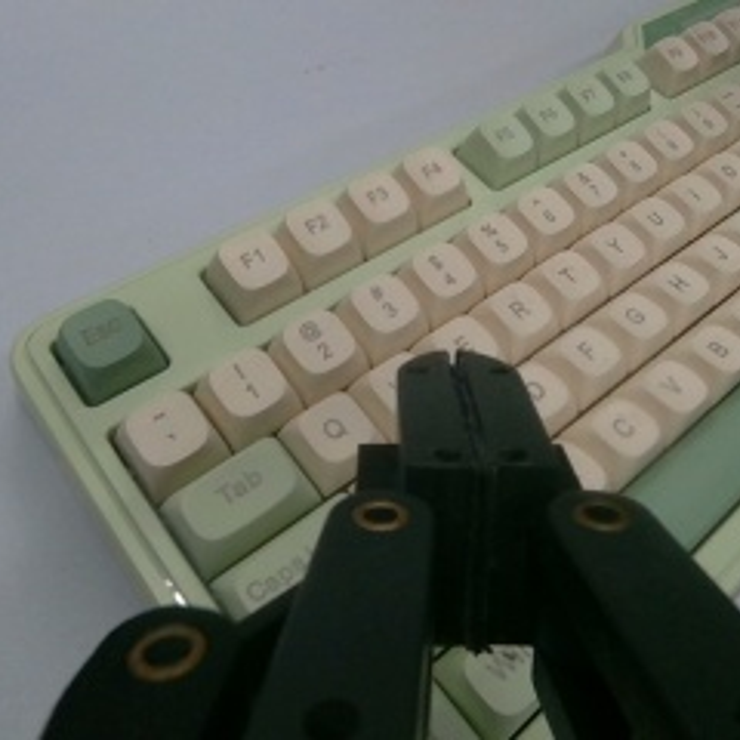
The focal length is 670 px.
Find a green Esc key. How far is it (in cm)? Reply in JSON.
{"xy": [106, 349], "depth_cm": 14.1}
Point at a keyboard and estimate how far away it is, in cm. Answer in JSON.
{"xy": [692, 235], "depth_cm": 19.4}
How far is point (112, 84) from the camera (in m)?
0.255
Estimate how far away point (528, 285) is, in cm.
17.2
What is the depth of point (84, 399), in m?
0.144
